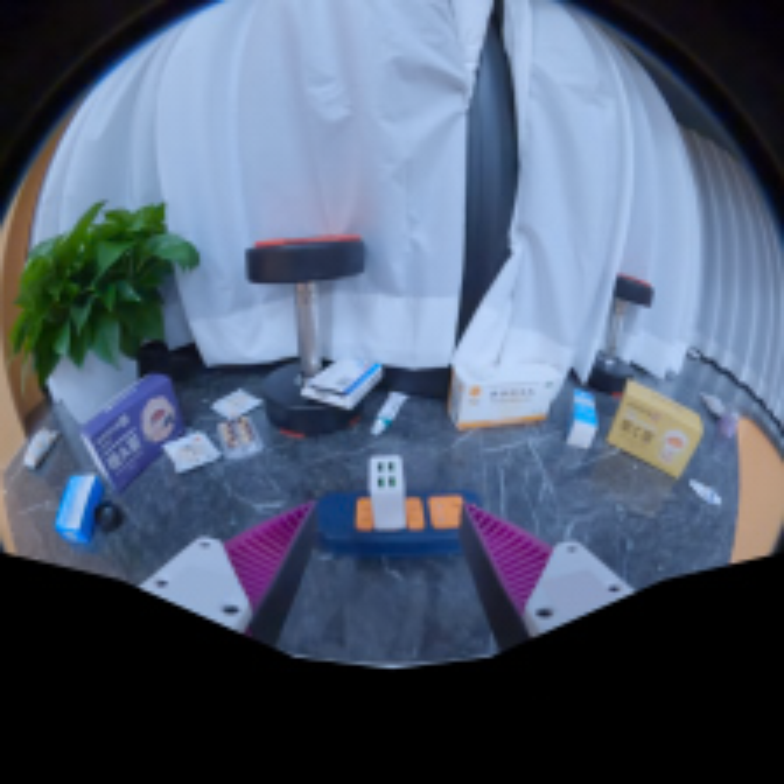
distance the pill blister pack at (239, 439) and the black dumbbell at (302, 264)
About 26.4 cm.
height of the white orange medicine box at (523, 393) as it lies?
About 8.0 cm.
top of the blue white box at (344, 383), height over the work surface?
About 7.7 cm.
